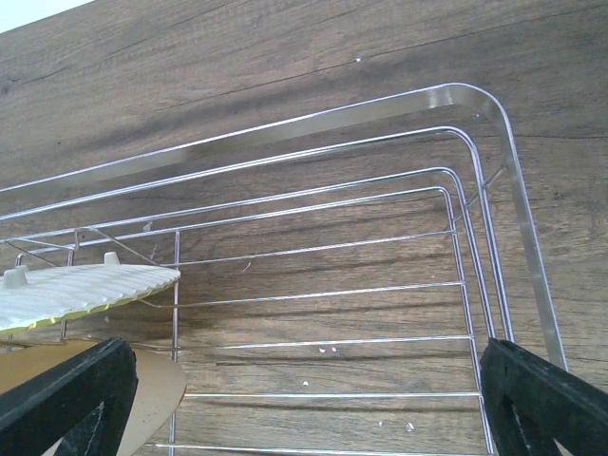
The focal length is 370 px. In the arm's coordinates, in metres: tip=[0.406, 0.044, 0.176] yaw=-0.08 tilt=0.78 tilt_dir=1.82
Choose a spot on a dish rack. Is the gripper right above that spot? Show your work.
Dish rack: at (334, 306)
Spot straight below the gripper: (381, 348)
Gap right in the picture ~ -0.031 m
Gap up in the picture ~ 0.028 m
Picture right, in the arm's axes = (cos(yaw), sin(yaw)) = (cos(-0.08), sin(-0.08)) = (0.997, -0.080)
Picture up, in the arm's axes = (-sin(yaw), cos(yaw)) = (0.080, 0.997)
Move = gap right * picture right + gap up * picture up = -0.031 * (0.997, -0.080) + 0.028 * (0.080, 0.997) = (-0.029, 0.030) m
Goal = tip + move = (0.406, 0.044) + (-0.029, 0.030) = (0.377, 0.074) m
Length of the move = sqrt((-0.029)**2 + 0.030**2) = 0.042 m
Lined up (within 0.02 m)? 0.042 >= 0.02, so no
